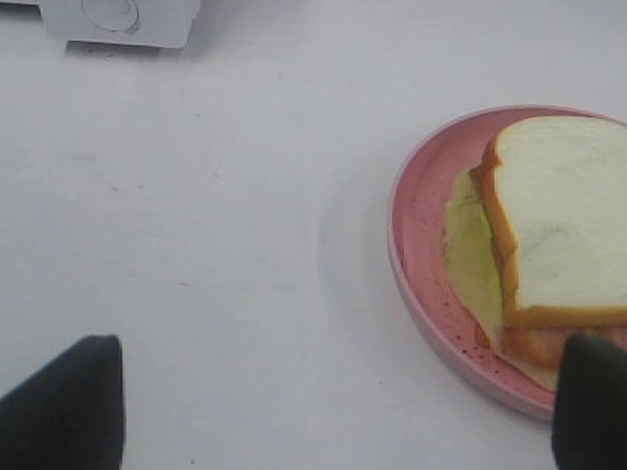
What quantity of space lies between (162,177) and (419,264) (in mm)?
168

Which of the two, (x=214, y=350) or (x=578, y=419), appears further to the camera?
(x=214, y=350)

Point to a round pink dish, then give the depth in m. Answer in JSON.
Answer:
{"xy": [407, 256], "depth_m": 0.427}

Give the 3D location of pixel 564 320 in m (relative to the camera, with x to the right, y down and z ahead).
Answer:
(0.124, 0.042, 0.371)

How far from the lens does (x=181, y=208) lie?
453mm

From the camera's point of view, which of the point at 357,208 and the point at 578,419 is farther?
the point at 357,208

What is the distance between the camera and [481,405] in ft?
1.26

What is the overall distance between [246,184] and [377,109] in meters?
0.11

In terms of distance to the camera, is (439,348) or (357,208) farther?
(357,208)

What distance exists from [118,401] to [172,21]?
1.379ft

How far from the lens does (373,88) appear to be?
1.719 feet

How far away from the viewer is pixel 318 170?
1.559 feet

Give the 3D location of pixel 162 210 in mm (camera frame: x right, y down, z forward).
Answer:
(-90, -15, 452)

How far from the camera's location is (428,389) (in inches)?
15.35

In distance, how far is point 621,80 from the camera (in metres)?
0.54

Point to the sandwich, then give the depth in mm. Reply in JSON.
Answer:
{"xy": [602, 225], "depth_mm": 390}

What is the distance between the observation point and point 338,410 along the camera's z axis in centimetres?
38.2

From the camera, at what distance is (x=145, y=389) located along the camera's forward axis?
15.14 inches

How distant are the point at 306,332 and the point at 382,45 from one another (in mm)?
248
